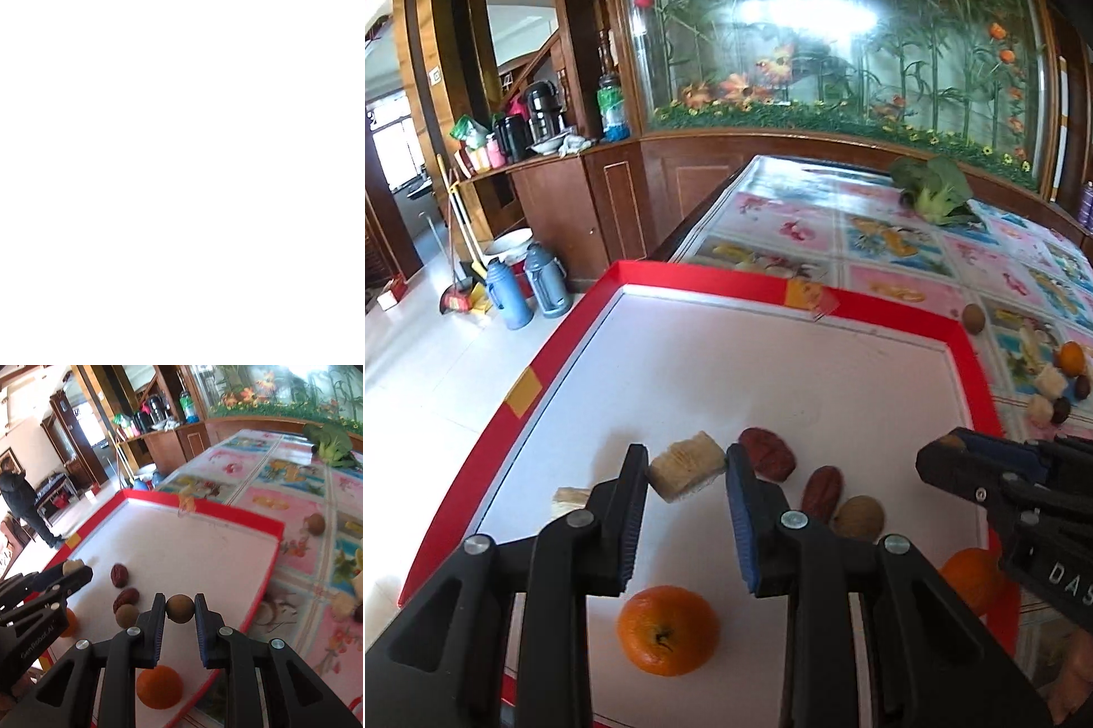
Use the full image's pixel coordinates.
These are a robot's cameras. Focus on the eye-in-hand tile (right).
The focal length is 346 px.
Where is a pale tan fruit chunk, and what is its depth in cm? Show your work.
Location: (685, 468)
Edge pixels: (651, 484), (721, 448)
Size in pixels = √((721 − 651)² + (484 − 448)²) = 79 px
True size ≈ 2.6 cm
Depth = focal length × true size ÷ size in pixels = 346 × 2.6 ÷ 79 = 11.4 cm
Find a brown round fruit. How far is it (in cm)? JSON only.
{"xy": [860, 518], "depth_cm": 11.4}
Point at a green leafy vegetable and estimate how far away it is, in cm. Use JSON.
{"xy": [935, 188], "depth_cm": 32.5}
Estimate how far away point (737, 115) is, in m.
1.032
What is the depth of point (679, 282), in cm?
24.2
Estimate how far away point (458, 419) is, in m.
1.191
